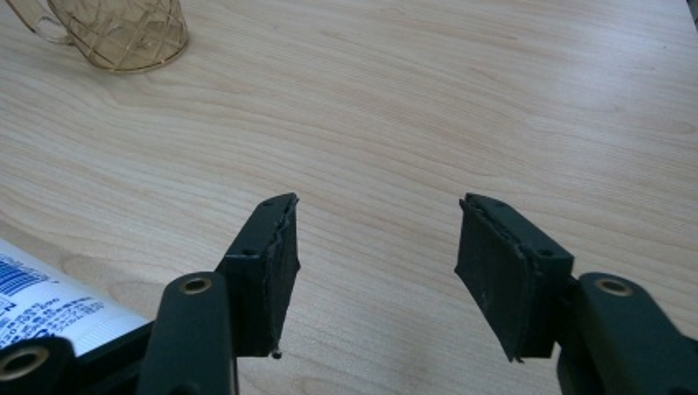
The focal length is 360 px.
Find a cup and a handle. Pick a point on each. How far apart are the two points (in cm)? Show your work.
Cup: at (127, 33), depth ≈ 22.4 cm
Handle: at (35, 17), depth ≈ 25.2 cm
Gap in the image plane ≈ 8.5 cm
Depth gap = 25.2 − 22.4 = 2.8 cm
Distance = √(gap in the image plane² + depth gap²) = √(8.5² + 2.8²) = 8.9 cm
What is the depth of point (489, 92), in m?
0.236
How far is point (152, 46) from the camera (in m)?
0.235
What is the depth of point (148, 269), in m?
0.153
